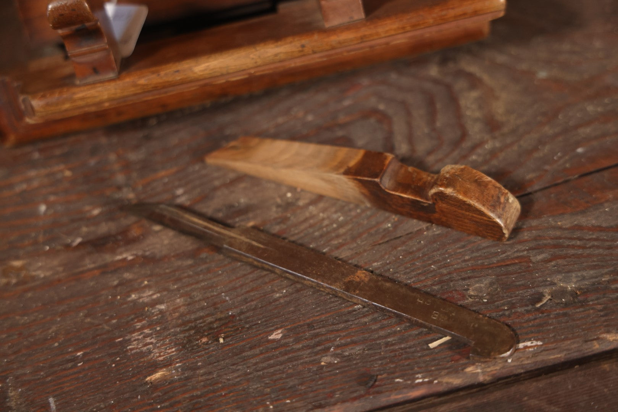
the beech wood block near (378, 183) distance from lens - 36 centimetres
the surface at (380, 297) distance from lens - 34 centimetres
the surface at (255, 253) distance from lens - 37 centimetres
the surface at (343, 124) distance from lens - 43 centimetres
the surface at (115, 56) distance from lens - 40 centimetres
